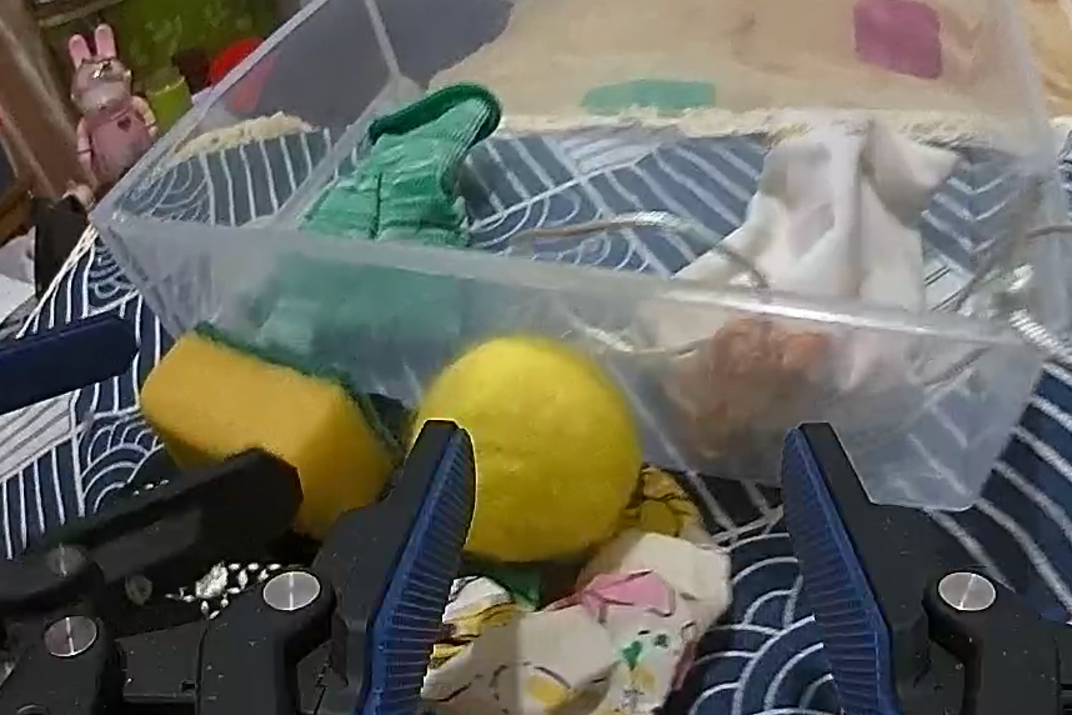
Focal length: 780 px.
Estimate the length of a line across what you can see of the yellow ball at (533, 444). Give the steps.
True size: about 4.7 cm
Endpoints: (489, 340), (579, 552)
Apparent size = sqrt((579 - 489)^2 + (552 - 340)^2) = 230 px
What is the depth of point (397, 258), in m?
0.160
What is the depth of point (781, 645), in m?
0.159
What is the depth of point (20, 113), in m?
1.379
